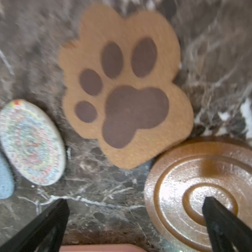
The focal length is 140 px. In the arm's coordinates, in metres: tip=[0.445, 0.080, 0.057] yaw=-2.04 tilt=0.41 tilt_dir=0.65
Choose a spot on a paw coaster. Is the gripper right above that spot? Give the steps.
Paw coaster: at (124, 87)
Going straight down, the gripper lands at: (148, 174)
Gap right in the image ≈ -0.023 m
Gap up in the image ≈ 0.069 m
Image right, in the arm's axes = (cos(yaw), sin(yaw)) = (cos(-2.04), sin(-2.04)) = (-0.452, -0.892)
Image up, in the arm's axes = (-sin(yaw), cos(yaw)) = (0.892, -0.452)
Move = gap right × image right + gap up × image up = -0.023 × (-0.452, -0.892) + 0.069 × (0.892, -0.452) = (0.072, -0.011) m
New position = tip + move = (0.445, 0.080) + (0.072, -0.011) = (0.517, 0.069) m
Distance to move = √(0.072² + (-0.011)²) = 0.073 m
Lined up (within 0.02 m)? 0.073 ≥ 0.02, so no
